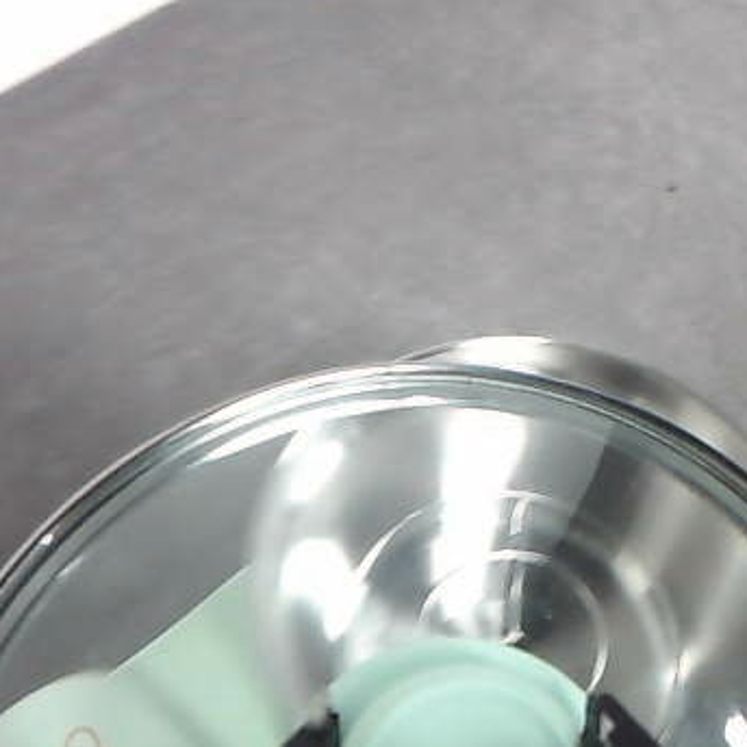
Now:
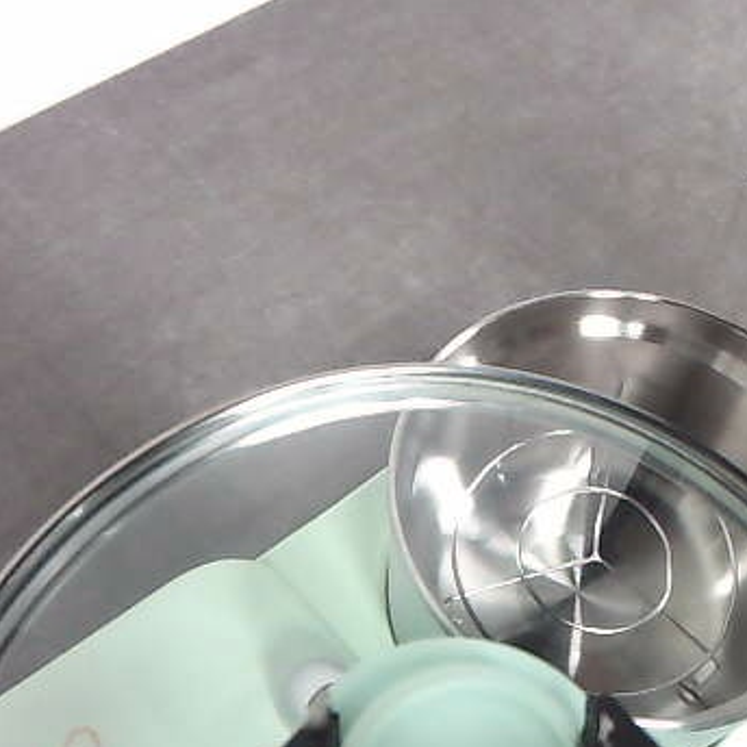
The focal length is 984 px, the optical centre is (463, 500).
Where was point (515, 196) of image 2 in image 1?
[412, 222]
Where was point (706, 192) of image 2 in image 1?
[619, 204]
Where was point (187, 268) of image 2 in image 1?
[45, 327]
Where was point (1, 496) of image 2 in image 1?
out of view
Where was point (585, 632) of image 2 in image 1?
hidden
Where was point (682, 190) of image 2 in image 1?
[593, 203]
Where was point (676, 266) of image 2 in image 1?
[591, 287]
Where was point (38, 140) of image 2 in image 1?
out of view
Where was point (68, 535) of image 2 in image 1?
moved
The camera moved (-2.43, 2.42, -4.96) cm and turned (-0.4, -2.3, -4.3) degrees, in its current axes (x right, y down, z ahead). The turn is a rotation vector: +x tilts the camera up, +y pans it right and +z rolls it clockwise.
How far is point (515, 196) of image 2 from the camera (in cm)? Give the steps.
Same point in image 1: (412, 222)
Lens distortion: small
Without the rotation = (412, 222) rotated by (0.4, 2.3, 4.3) degrees = (473, 213)
Shift in x = 473 - 515 = -42 px
Pixels from centre = 473 - 463 = 10 px
Depth = (focal length * move right - pixels from centre * move ahead) / shift = (984 * (-2.43) - 10 * (-4.96)) / (-42) = (-2391.12 - (-49.6)) / (-42) = -2341.52 / (-42) = 55.8 cm
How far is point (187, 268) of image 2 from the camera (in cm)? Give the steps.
Same point in image 1: (45, 327)
Lens distortion: small
Without the rotation = (45, 327) rotated by (0.4, 2.3, 4.3) degrees = (104, 294)
Shift in x = 104 - 187 = -83 px
Pixels from centre = 104 - 463 = -359 px
Depth = (focal length * move right - pixels from centre * move ahead) / shift = (984 * (-2.43) - (-359) * (-4.96)) / (-83) = (-2391.12 - 1780.64) / (-83) = -4171.76 / (-83) = 50.3 cm
